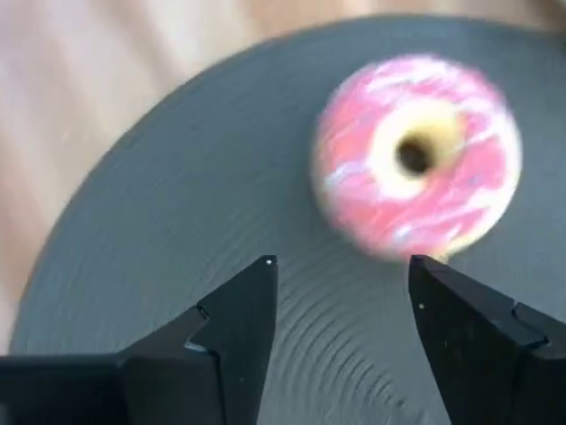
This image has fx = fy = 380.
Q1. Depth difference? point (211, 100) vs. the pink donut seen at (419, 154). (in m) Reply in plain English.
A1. About 0.033 m.

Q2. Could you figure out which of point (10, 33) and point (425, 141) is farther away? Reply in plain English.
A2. It's point (10, 33).

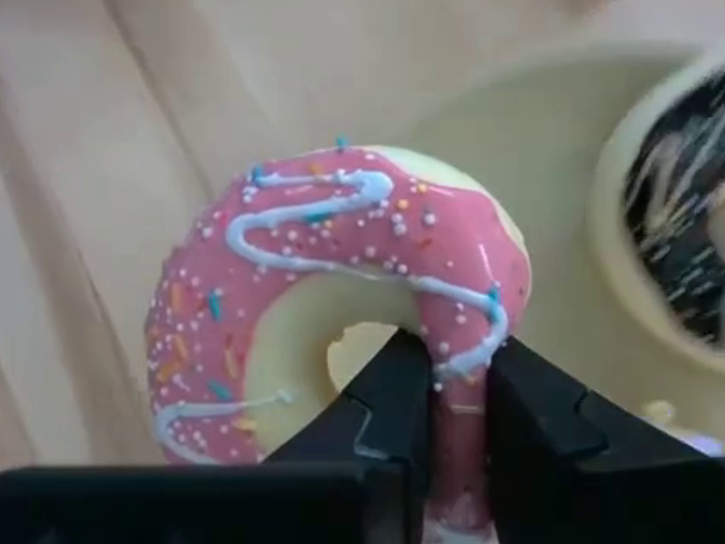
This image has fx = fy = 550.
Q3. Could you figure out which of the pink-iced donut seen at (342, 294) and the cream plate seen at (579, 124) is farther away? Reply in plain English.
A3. It's the cream plate.

